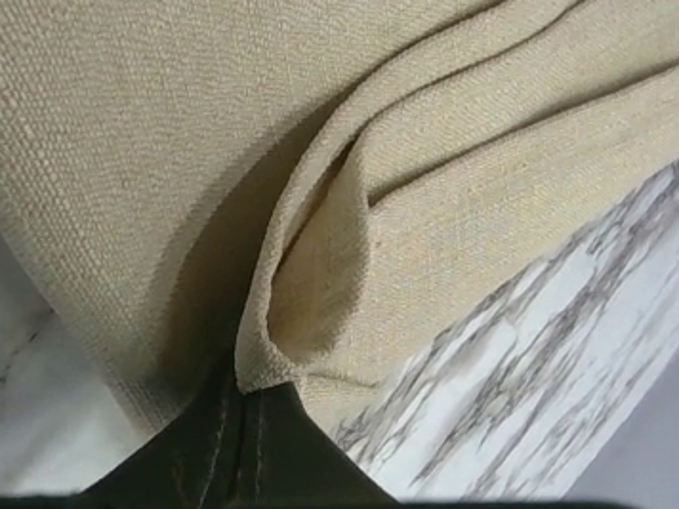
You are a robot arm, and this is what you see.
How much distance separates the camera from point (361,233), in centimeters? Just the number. 14.5
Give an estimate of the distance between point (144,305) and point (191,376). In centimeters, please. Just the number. 2.4
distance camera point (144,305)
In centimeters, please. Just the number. 12.4
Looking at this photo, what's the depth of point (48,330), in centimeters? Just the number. 12.9
